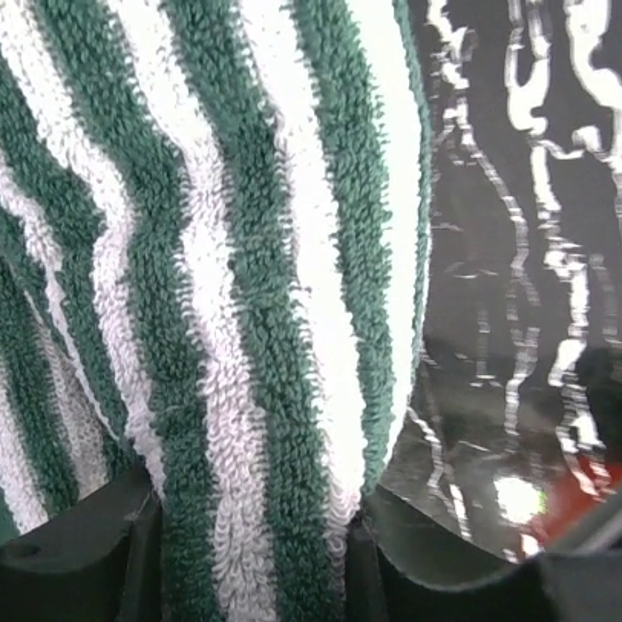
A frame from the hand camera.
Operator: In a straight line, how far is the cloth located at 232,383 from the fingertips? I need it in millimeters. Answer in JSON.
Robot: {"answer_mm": 65}
